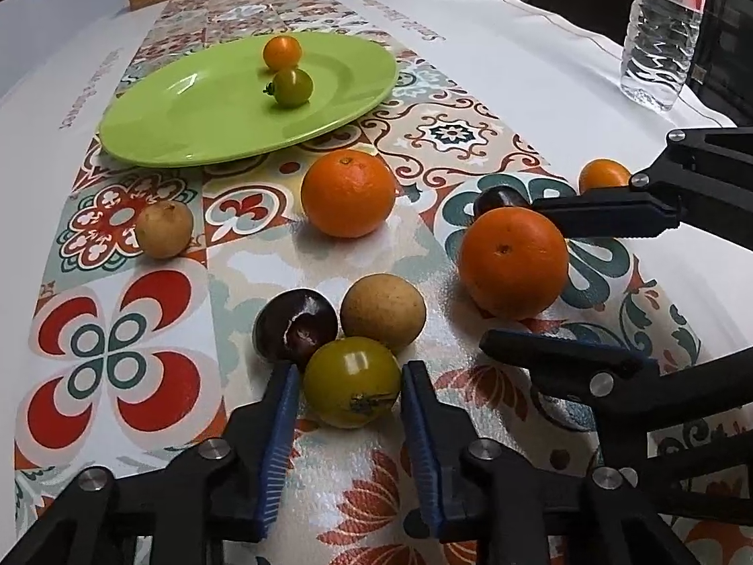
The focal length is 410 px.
A caption banner slides in from one edge of the photo. From which edge, top or bottom, must it come to cover the green tomato at (351, 381) before the small orange fruit at (347, 191)? bottom
Compared with the green tomato at (351, 381), does the small orange fruit at (347, 191) have more room between it and the photo's top edge? no
